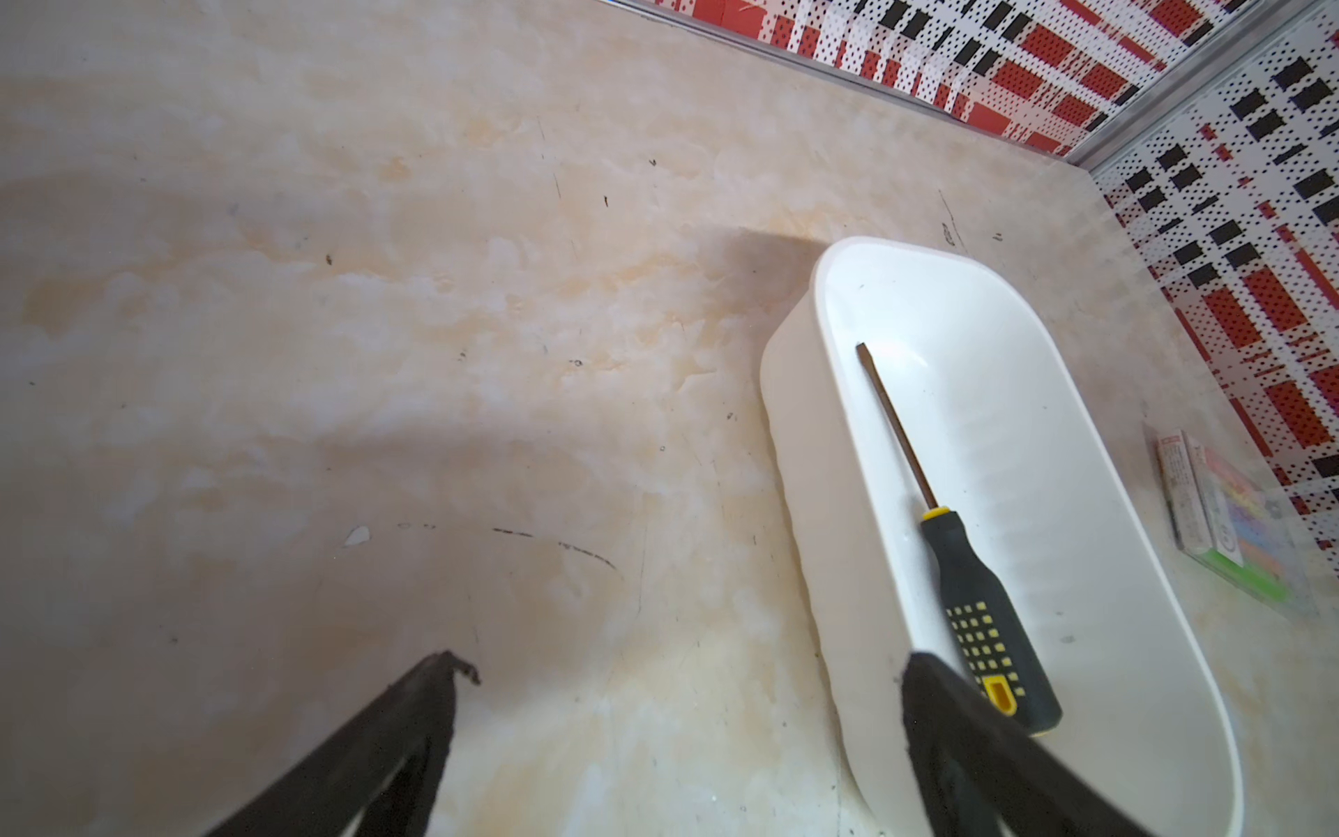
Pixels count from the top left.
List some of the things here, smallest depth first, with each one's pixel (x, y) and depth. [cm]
black yellow screwdriver: [994, 644]; 21.3 cm
white plastic container: [995, 420]; 27.4 cm

